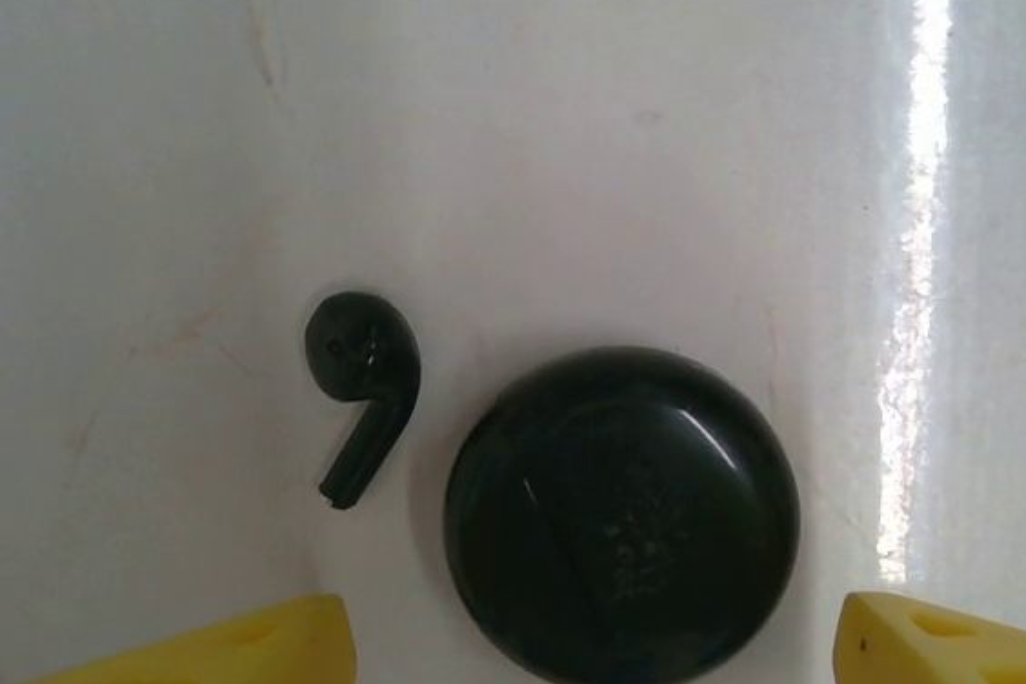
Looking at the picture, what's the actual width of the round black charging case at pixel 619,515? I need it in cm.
Probably around 4.8cm.

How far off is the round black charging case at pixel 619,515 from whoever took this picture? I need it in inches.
The camera is 3.7in from the round black charging case at pixel 619,515.

